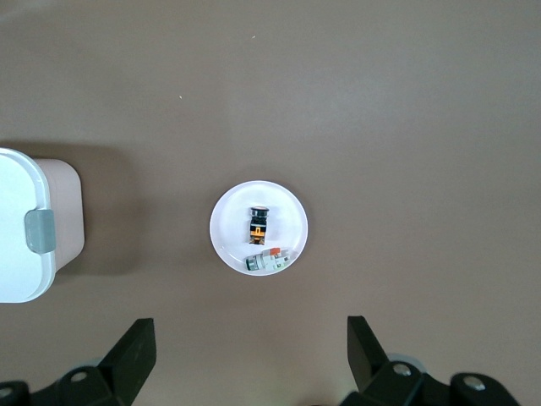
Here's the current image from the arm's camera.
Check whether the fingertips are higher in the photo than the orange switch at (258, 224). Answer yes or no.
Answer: No
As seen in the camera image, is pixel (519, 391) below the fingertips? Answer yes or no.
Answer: Yes
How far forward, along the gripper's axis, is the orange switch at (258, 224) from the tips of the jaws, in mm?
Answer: 431 mm
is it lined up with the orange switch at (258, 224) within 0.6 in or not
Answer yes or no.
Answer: No
